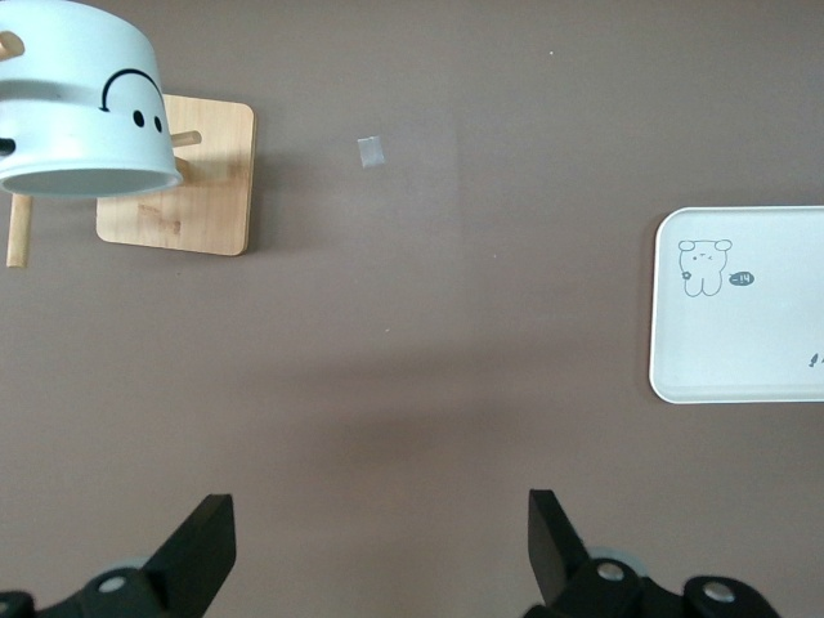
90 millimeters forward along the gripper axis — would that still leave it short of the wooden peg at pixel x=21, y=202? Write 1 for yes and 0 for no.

1

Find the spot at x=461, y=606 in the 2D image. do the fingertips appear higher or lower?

higher

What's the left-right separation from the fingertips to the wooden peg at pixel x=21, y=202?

left 237 millimeters

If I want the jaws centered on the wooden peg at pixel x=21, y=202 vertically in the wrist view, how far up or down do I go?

up 119 millimeters

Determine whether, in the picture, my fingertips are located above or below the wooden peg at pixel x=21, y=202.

below

